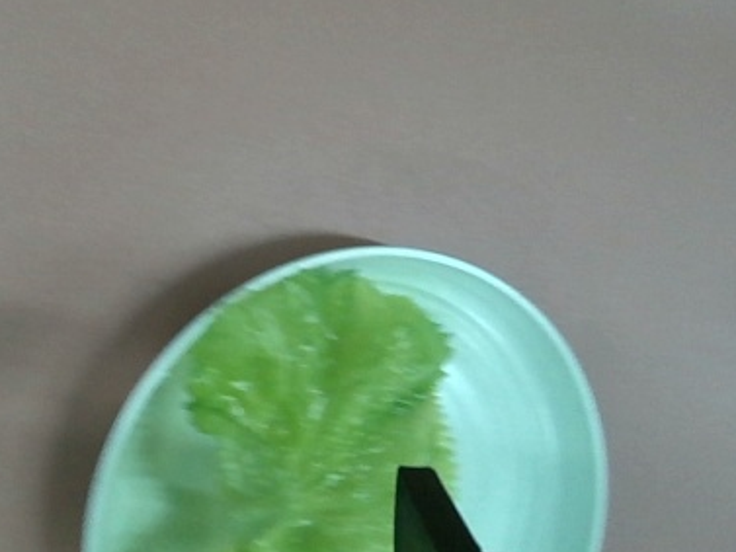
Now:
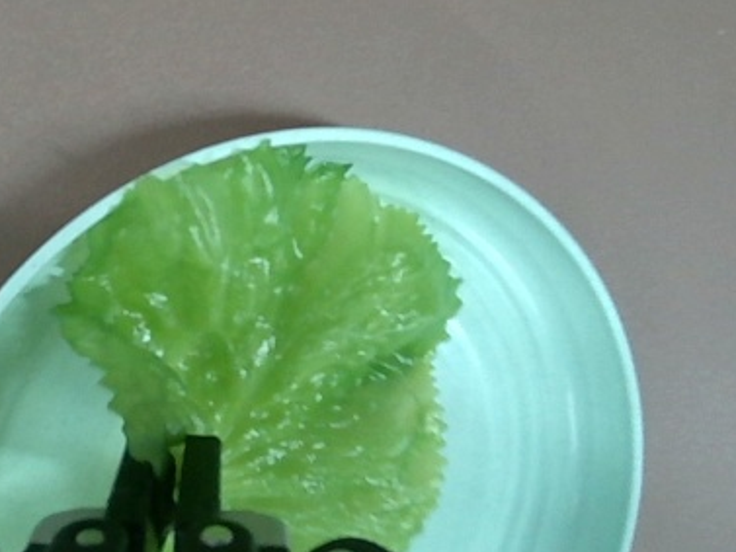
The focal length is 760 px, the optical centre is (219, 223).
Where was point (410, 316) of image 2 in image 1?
[414, 369]
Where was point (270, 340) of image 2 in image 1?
[320, 400]
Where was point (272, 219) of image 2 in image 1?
[311, 318]
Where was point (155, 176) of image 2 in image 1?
[229, 302]
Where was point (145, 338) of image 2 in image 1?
[238, 413]
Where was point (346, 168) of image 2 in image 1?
[356, 272]
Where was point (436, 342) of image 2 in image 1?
[437, 380]
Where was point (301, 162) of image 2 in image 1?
[326, 276]
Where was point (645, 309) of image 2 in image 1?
[599, 331]
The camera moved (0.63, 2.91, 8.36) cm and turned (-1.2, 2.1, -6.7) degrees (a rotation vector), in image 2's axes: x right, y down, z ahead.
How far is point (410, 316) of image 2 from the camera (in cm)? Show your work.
In image 1: (414, 369)
Lens distortion: small
Corrected for the turn = (414, 369) rotated by (1.2, -2.1, 6.7) degrees = (367, 371)
Shift in y = 371 - 316 = 55 px
Pixels from centre = 371 - 223 = 148 px
Depth = (focal length * move down - pixels from centre * move ahead) / shift = (760 * 2.91 - 148 * 8.36) / 55 = (2211.6 - 1237.28) / 55 = 974.32 / 55 = 17.7 cm
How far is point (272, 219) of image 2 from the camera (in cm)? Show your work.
In image 1: (311, 318)
Lens distortion: small
Corrected for the turn = (311, 318) rotated by (1.2, -2.1, 6.7) degrees = (272, 310)
Shift in y = 310 - 219 = 91 px
Pixels from centre = 310 - 223 = 87 px
Depth = (focal length * move down - pixels from centre * move ahead) / shift = (760 * 2.91 - 87 * 8.36) / 91 = (2211.6 - 727.32) / 91 = 1484.28 / 91 = 16.3 cm
